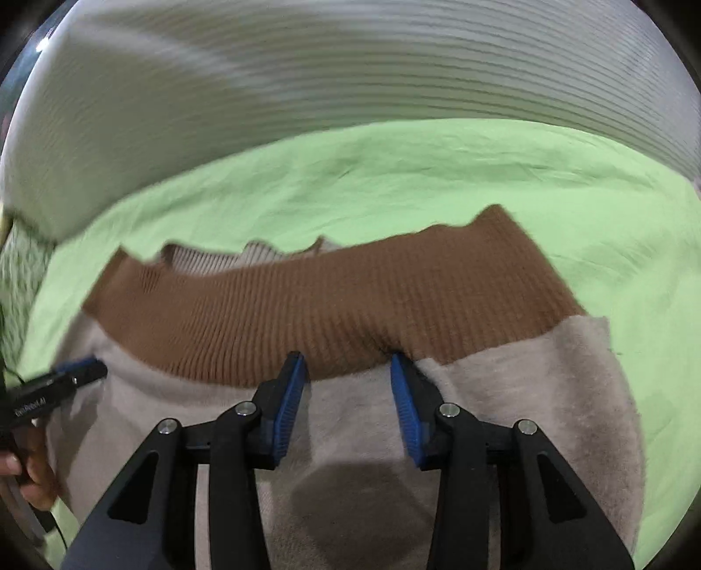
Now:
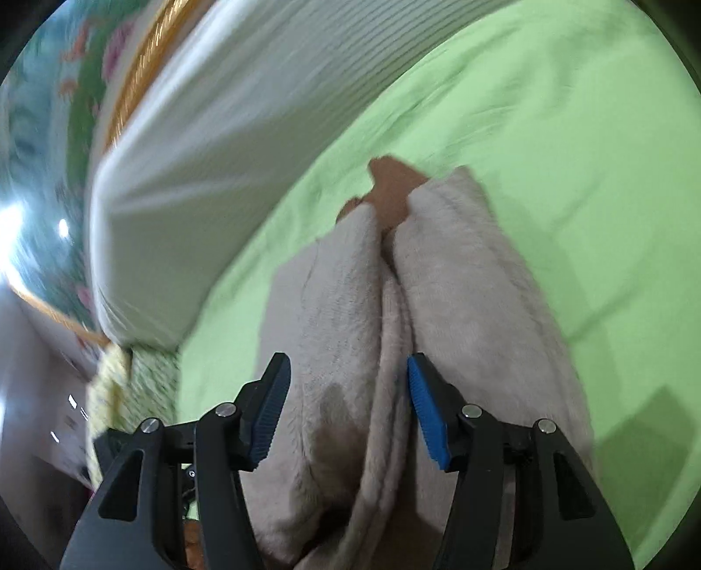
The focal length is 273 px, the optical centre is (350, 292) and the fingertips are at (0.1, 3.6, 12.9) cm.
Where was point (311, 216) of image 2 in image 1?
[319, 190]
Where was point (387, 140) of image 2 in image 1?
[491, 176]
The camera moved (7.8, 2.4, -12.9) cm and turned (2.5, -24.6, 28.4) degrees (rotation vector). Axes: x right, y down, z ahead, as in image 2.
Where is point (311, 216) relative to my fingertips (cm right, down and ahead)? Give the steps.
Match in image 1: (319, 190)
Lens distortion: small
Without the rotation = (319, 190) rotated by (-2.5, 24.6, -28.4) degrees = (391, 201)
Shift in x = 391 - 311 = 80 px
Pixels from centre = 391 - 350 = 41 px
Depth = (focal length · move right - pixels from centre · move ahead) / shift = (273 · 7.8 - 41 · (-12.9)) / 80 = (2129.4 - (-528.9)) / 80 = 2658.3 / 80 = 33.2 cm
Right of the camera ≈ -4.9 cm
Down from the camera ≈ -9.6 cm
From the fingertips = (right, down, depth) - fingertips = (-4.9, -9.6, 33.2) - (0.1, 3.6, 12.9) = (-5.0, -13.2, 20.3) cm
If I closed now, would that point be between the fingertips? no
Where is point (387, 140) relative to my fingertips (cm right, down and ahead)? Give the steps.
Match in image 1: (491, 176)
Lens distortion: large, but it mostly cancels out here
Without the rotation = (491, 176) rotated by (-2.5, 24.6, -28.4) degrees = (572, 51)
Shift in x = 572 - 387 = 185 px
Pixels from centre = 572 - 350 = 222 px
Depth = (focal length · move right - pixels from centre · move ahead) / shift = (273 · 7.8 - 222 · (-12.9)) / 185 = (2129.4 - (-2863.8)) / 185 = 4993.2 / 185 = 27.0 cm
Right of the camera ≈ 4.2 cm
Down from the camera ≈ -17.0 cm
From the fingertips = (right, down, depth) - fingertips = (4.2, -17.0, 27.0) - (0.1, 3.6, 12.9) = (4.1, -20.6, 14.1) cm
If I closed now, would that point be between the fingertips? no
